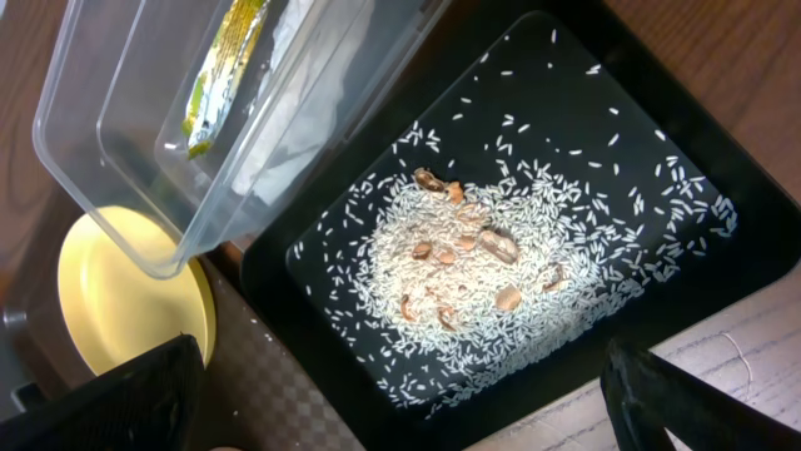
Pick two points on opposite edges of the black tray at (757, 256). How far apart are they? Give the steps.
Real span ≈ 28.2 cm
Edge pixels: (341, 416), (682, 90)
Span in the image = sqrt((682 - 341)^2 + (416 - 90)^2) = 472 px
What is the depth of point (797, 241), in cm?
18.4
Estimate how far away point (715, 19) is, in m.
0.198
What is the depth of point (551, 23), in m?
0.224
